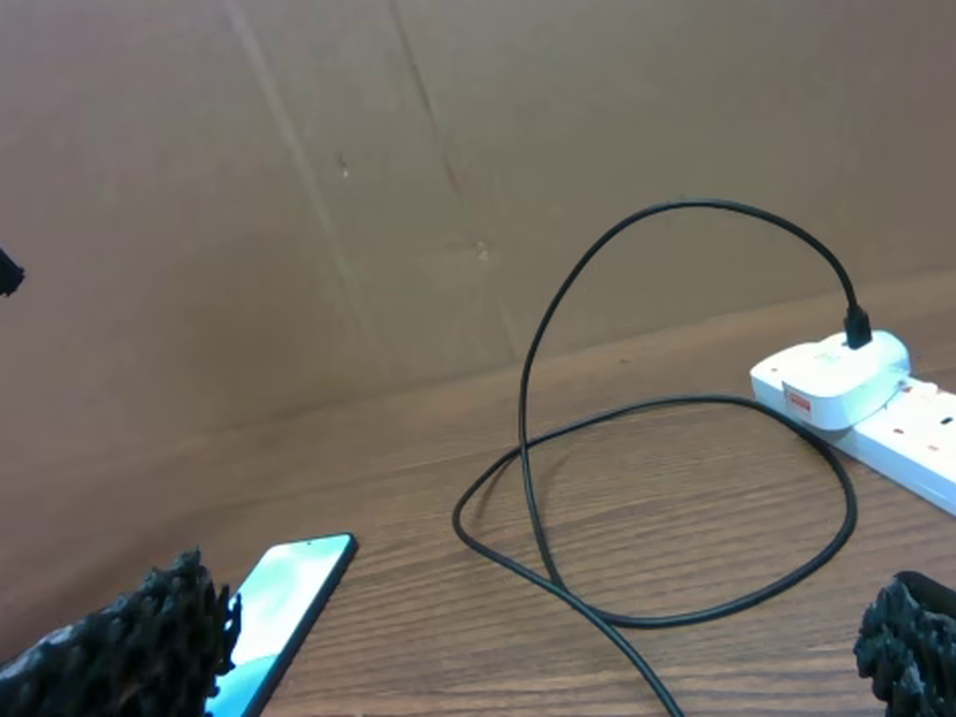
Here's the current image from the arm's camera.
> What's the distance between the gripper's fingertips and the phone near (292, 580)?
roughly 15.6in
